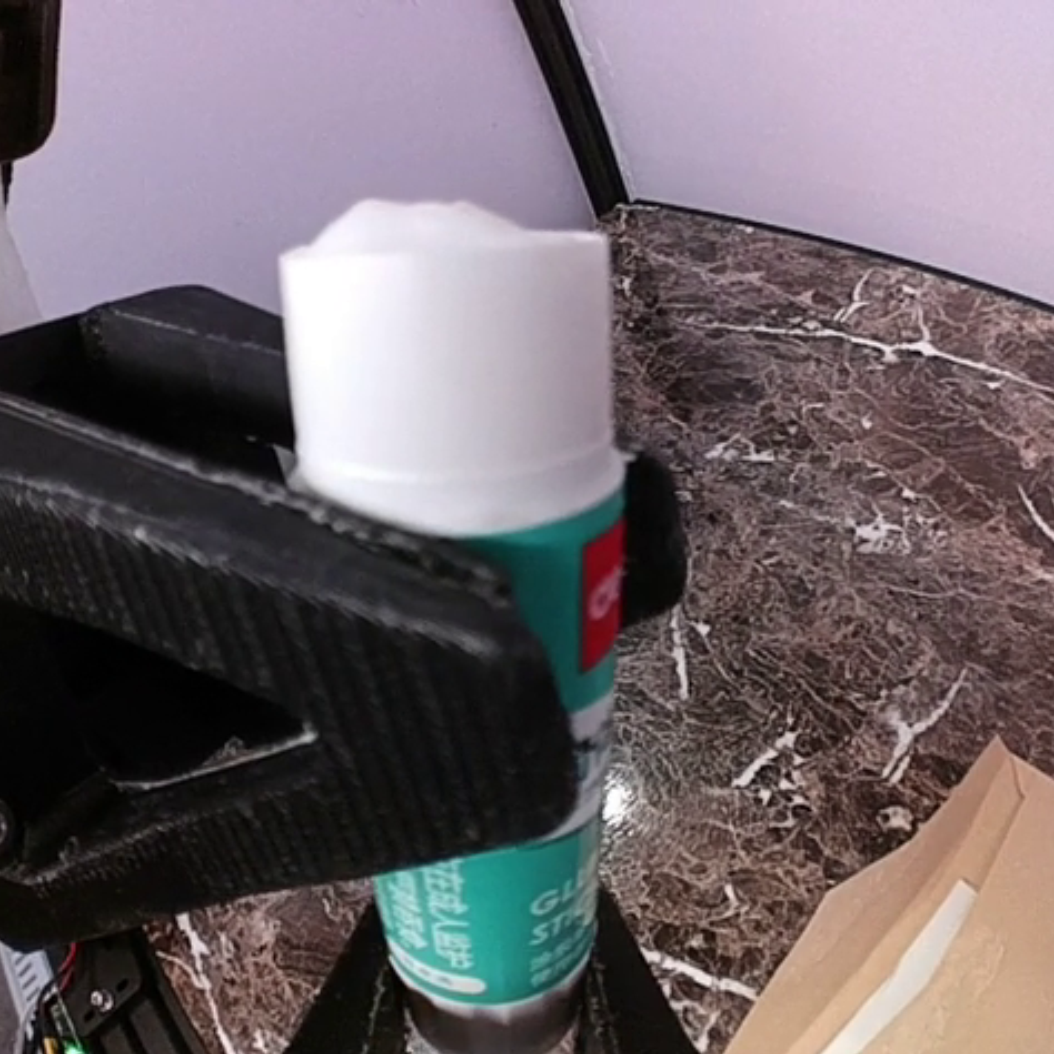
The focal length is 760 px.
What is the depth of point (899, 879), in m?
0.26
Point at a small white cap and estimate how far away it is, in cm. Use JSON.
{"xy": [445, 327], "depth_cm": 4.1}
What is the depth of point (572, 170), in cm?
71.0
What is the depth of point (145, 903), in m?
0.06
